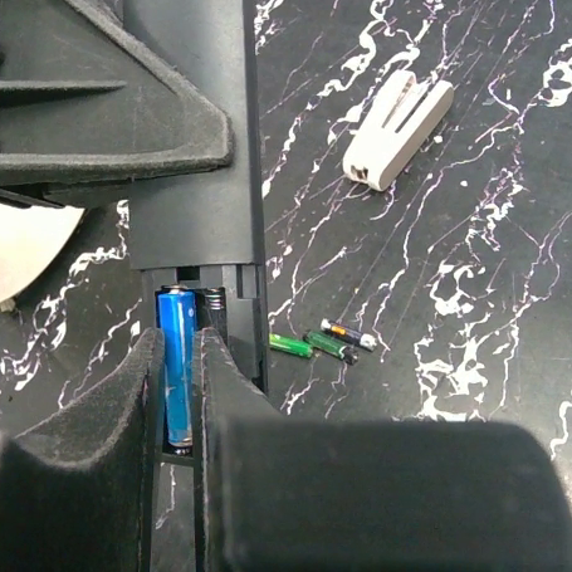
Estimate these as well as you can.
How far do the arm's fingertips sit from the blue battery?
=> 13 millimetres
